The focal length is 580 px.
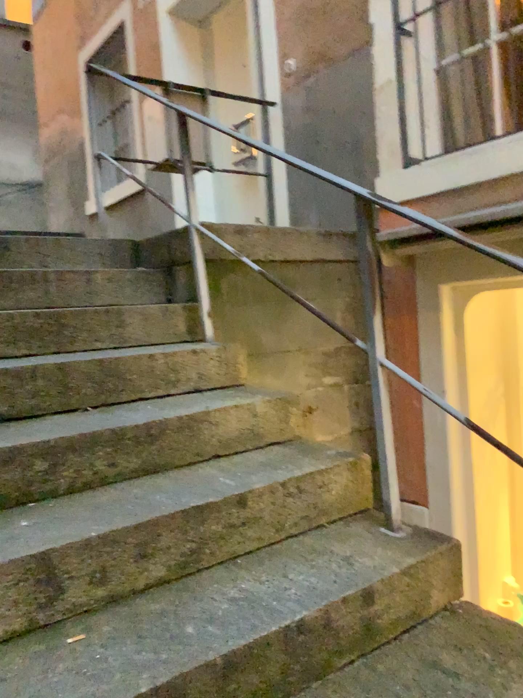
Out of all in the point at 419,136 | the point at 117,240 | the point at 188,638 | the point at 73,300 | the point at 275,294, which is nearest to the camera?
the point at 188,638

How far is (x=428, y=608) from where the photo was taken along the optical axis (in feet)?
4.85

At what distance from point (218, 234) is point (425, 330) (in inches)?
44.1

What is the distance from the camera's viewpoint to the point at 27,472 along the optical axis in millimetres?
1468

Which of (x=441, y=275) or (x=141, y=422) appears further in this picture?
(x=441, y=275)

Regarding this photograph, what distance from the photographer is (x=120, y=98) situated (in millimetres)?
3422

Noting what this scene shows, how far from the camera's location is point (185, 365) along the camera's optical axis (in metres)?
2.11

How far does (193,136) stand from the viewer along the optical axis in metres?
3.94

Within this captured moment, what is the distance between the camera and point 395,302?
296 centimetres

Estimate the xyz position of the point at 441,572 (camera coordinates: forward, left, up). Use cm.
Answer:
(152, -48, -61)

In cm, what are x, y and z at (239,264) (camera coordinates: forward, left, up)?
(255, 9, 34)

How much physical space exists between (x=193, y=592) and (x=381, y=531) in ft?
1.88

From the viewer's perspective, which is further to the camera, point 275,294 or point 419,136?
point 419,136

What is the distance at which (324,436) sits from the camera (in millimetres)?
2861

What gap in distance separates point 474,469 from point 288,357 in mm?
1155

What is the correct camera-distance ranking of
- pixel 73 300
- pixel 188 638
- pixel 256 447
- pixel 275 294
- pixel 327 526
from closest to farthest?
pixel 188 638, pixel 327 526, pixel 256 447, pixel 73 300, pixel 275 294

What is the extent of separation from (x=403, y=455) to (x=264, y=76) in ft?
8.11

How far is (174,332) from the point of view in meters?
2.42

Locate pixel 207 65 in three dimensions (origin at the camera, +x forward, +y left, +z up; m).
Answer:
(4.66, 0.43, 2.23)

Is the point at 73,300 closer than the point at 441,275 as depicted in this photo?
Yes

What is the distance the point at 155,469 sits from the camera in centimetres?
168

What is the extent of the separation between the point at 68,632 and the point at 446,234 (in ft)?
6.38

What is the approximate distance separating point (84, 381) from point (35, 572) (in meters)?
0.78
